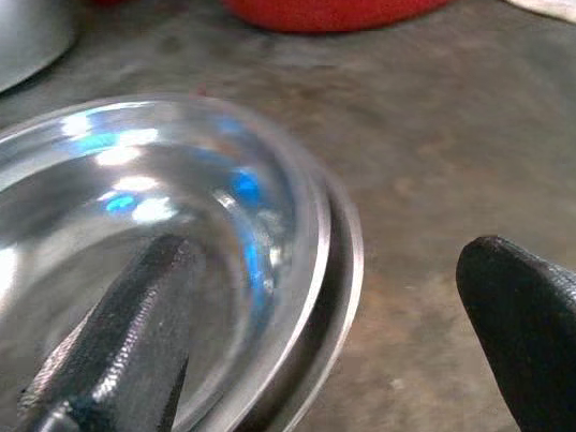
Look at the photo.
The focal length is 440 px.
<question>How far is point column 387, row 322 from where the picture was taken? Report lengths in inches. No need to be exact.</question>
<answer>6 inches</answer>
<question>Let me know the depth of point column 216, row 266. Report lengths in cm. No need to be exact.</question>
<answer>17 centimetres</answer>
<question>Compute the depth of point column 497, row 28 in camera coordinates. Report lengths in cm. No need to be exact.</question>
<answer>29 centimetres</answer>
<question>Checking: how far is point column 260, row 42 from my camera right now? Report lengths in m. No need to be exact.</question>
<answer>0.33 metres</answer>
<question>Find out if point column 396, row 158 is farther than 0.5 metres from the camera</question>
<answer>no</answer>
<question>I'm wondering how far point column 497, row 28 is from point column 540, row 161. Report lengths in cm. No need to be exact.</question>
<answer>14 centimetres</answer>
